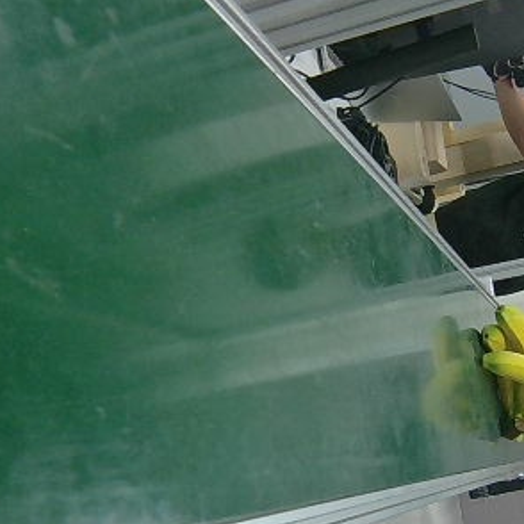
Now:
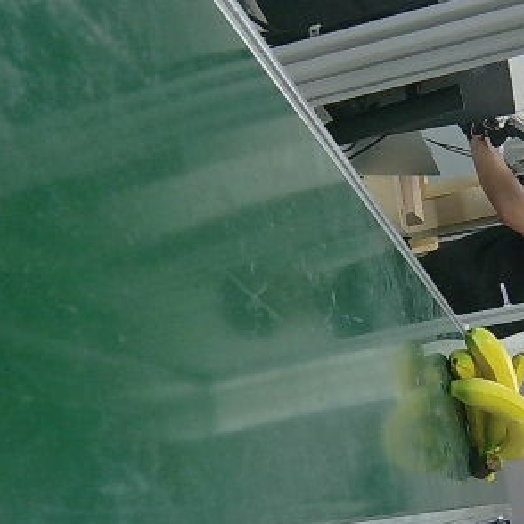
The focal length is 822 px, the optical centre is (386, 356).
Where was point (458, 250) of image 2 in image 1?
[484, 197]
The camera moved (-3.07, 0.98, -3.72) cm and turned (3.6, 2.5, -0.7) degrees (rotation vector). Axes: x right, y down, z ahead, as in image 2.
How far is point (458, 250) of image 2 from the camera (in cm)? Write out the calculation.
In image 1: (484, 197)
Lens distortion: small
Without the rotation = (484, 197) rotated by (-3.6, -2.5, 0.7) degrees = (449, 252)
Shift in x = 449 - 458 = -9 px, too small to triangulate
Depth ≈ 195.7 cm
